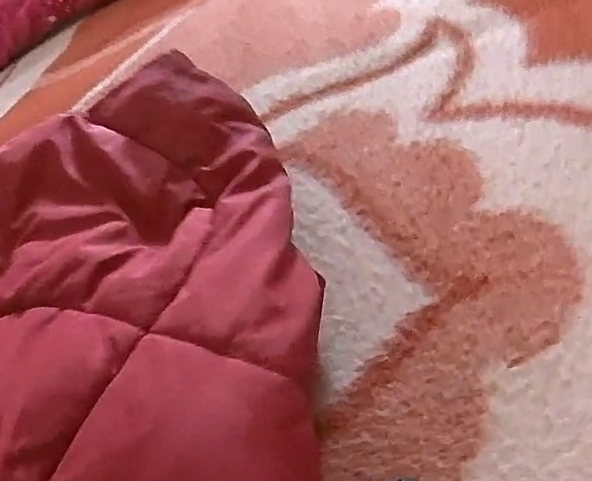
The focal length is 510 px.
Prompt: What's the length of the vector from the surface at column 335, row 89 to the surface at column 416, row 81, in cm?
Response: Close to 5.2 centimetres.

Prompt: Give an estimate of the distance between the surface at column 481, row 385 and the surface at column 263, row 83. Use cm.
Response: About 25.0 centimetres, straight-line.

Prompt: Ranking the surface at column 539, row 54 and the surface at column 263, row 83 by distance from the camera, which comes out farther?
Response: The surface at column 263, row 83 is further away.

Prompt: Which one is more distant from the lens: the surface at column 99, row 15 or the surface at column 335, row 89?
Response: The surface at column 99, row 15, by depth.

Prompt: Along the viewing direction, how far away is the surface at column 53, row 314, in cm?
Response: Approximately 15.8 centimetres.

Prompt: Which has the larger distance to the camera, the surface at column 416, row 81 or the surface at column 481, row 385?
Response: I'd go with the surface at column 416, row 81.

